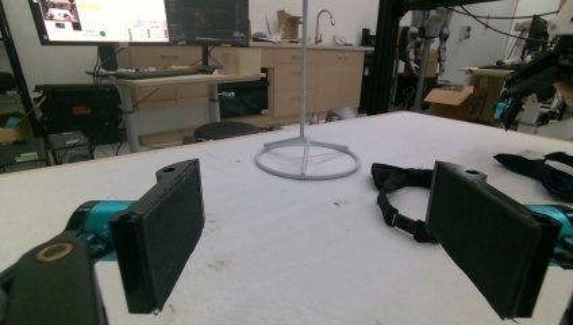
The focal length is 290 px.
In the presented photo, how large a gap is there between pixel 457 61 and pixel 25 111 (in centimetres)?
445.7

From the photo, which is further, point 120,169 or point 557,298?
point 120,169

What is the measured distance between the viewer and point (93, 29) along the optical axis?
1382 millimetres

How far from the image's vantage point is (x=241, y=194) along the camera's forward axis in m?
0.295

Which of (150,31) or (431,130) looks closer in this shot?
(431,130)

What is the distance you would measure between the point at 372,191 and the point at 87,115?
2.666 meters

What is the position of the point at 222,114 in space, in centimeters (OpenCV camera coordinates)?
(-58.9, -43.9, 268.0)

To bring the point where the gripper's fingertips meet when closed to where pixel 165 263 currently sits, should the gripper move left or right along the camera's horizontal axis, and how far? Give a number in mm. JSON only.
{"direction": "left", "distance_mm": 40}

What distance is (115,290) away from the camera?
17.4 cm

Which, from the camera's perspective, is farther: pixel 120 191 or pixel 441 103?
pixel 441 103

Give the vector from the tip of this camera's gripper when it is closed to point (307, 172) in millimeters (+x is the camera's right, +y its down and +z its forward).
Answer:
(15, 5, 239)

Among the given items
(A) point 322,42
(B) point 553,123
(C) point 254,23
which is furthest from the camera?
(A) point 322,42

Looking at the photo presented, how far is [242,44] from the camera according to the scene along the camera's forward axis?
2.002 m

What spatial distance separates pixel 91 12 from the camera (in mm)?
1355

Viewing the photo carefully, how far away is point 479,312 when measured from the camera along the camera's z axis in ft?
0.541

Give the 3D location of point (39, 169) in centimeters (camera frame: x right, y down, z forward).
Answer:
(-29.0, 0.9, 34.1)

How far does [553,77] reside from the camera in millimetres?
343

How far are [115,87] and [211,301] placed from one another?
2.631 meters

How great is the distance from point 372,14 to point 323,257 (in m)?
3.944

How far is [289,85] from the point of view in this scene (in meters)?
3.050

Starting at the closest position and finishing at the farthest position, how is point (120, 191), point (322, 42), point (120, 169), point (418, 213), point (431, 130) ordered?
point (418, 213) < point (120, 191) < point (120, 169) < point (431, 130) < point (322, 42)

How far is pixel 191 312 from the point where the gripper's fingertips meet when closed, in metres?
0.109

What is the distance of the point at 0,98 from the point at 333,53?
2.871 meters

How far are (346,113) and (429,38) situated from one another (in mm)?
1274

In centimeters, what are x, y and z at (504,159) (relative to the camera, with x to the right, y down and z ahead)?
(28.1, -0.5, 37.6)

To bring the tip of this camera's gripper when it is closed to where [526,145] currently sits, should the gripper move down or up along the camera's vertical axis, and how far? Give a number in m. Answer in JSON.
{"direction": "up", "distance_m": 0.035}

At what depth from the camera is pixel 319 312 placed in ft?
0.536
